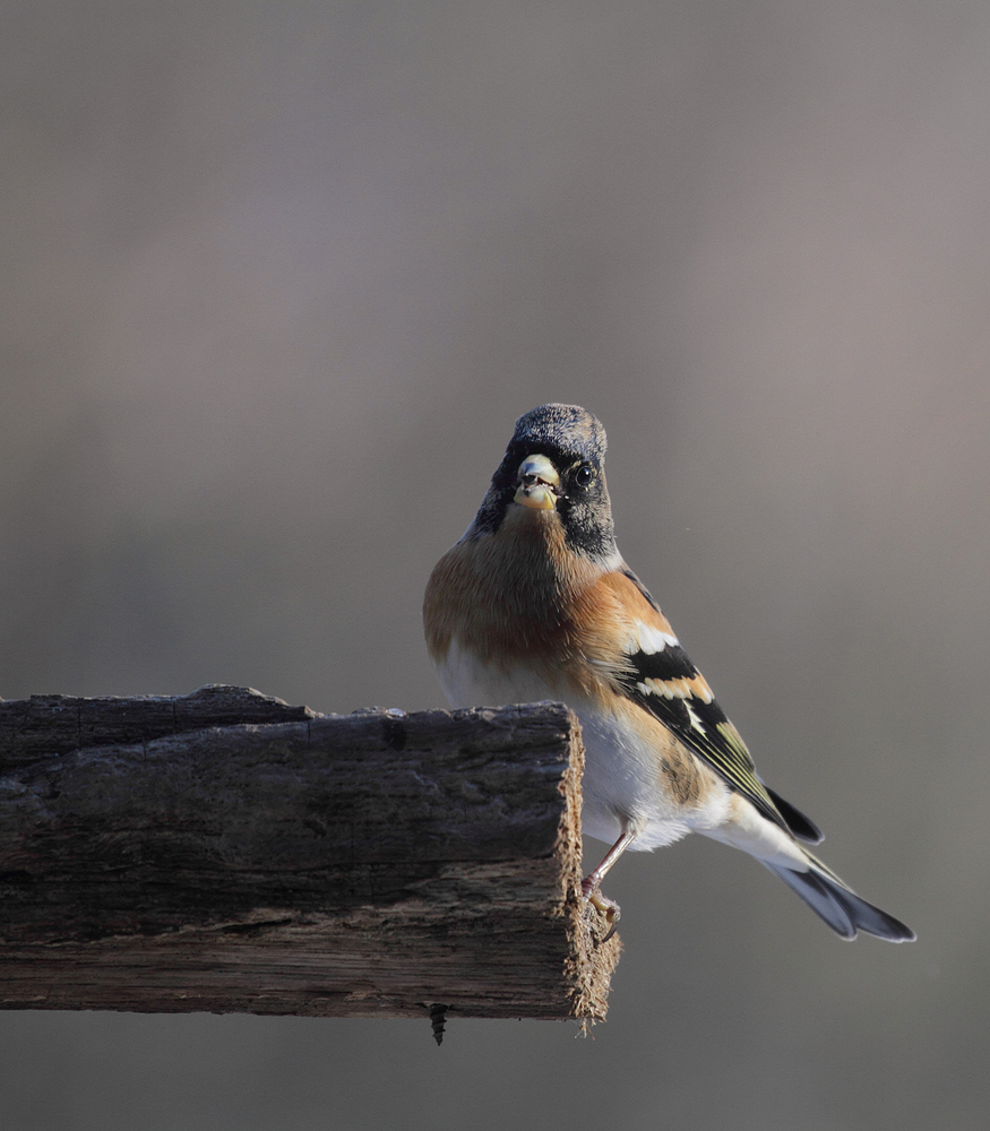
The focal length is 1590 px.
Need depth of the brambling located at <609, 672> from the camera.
Its depth is about 12.4in.

